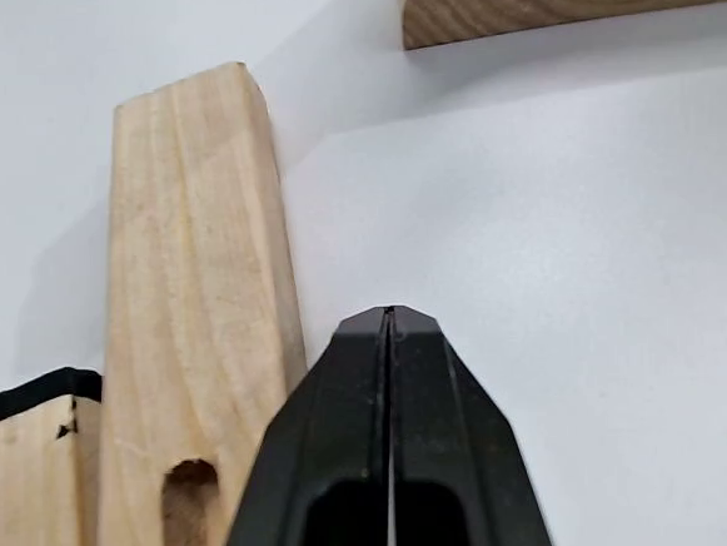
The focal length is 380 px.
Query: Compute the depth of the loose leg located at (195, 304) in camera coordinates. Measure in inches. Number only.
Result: 3.9
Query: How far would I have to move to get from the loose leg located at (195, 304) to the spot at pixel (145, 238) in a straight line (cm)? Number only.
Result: 2.8
